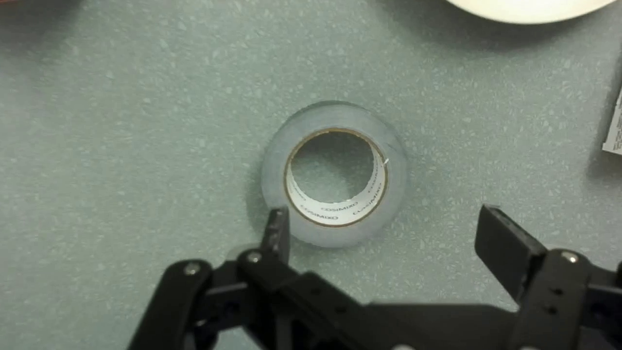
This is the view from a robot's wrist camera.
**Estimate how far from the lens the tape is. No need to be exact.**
28 cm

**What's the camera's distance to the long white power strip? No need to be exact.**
not found

